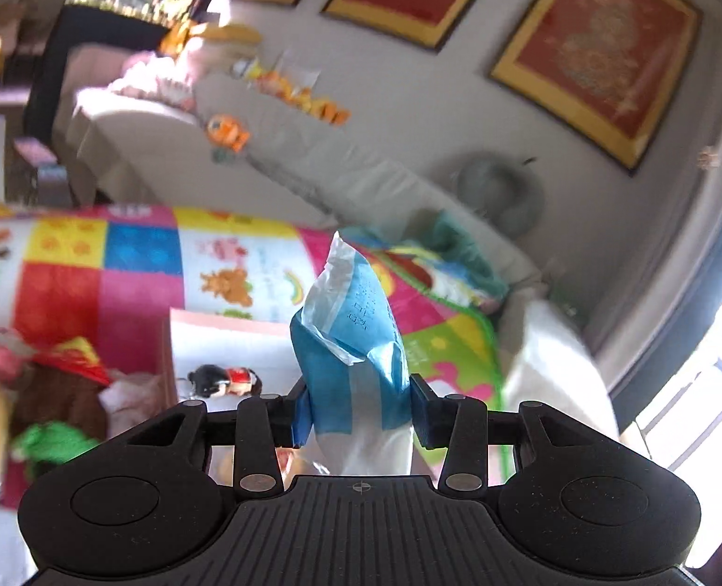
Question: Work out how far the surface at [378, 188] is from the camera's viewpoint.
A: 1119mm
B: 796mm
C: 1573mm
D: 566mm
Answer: A

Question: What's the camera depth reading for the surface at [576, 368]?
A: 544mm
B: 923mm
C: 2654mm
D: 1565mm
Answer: A

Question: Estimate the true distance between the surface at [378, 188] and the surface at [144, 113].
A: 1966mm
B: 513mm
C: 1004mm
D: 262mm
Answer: C

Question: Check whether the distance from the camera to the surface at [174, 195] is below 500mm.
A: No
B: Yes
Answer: A

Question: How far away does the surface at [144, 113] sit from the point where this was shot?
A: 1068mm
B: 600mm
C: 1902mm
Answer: A

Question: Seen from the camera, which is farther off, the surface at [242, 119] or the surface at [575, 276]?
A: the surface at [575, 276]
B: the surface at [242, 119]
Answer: B

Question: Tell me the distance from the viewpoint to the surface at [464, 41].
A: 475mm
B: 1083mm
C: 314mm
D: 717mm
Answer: B

